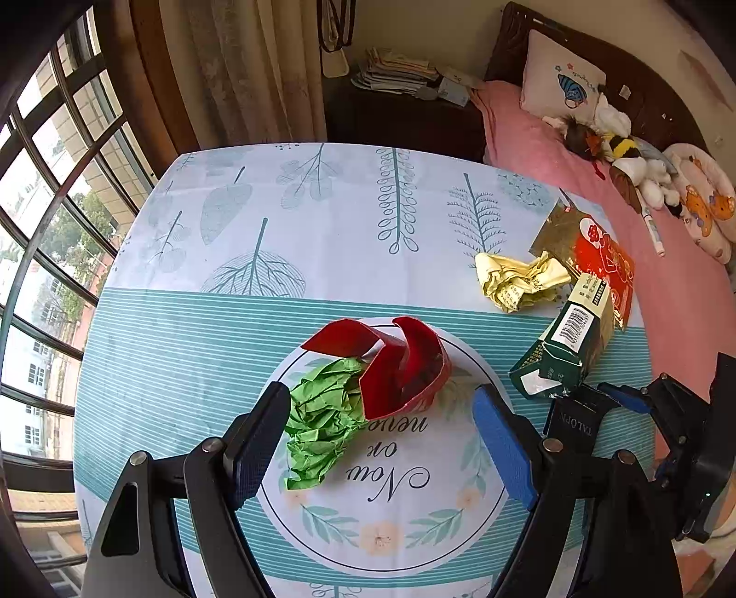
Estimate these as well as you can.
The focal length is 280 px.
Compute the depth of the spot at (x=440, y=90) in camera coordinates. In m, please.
0.721
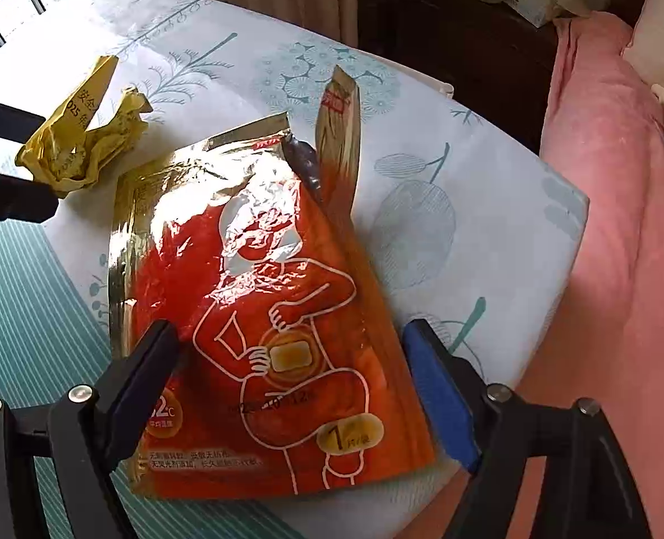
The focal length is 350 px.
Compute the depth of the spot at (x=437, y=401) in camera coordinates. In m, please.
0.090
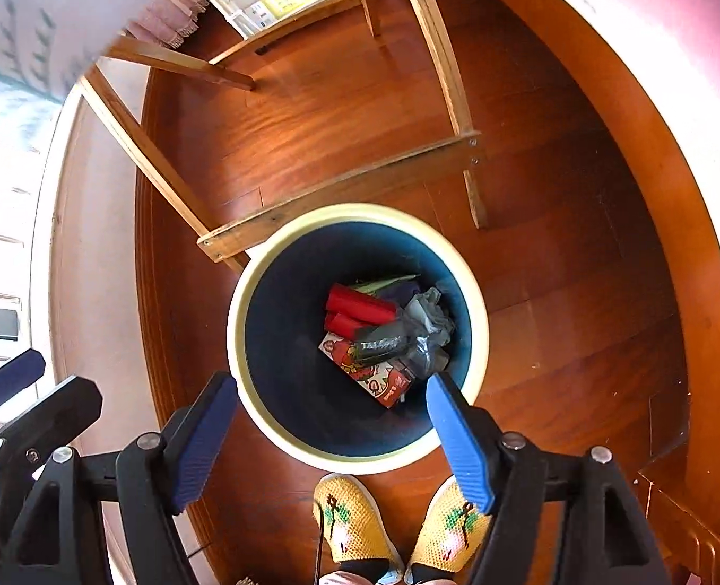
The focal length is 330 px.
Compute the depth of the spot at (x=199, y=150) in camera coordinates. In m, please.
0.700
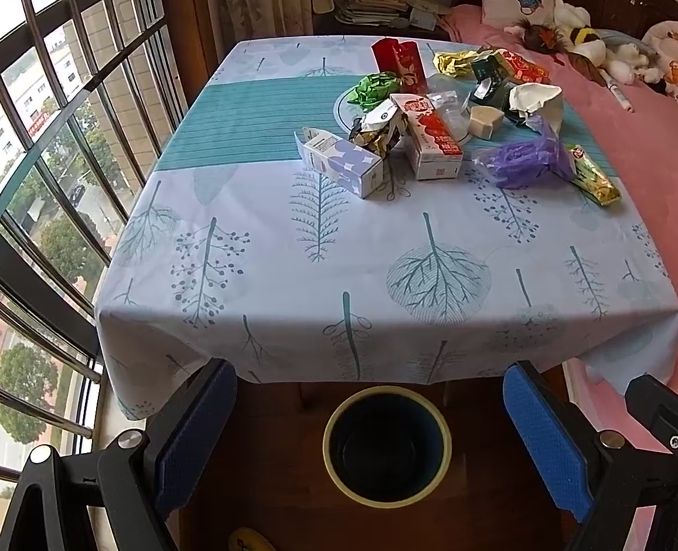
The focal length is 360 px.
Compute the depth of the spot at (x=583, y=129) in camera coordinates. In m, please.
0.482
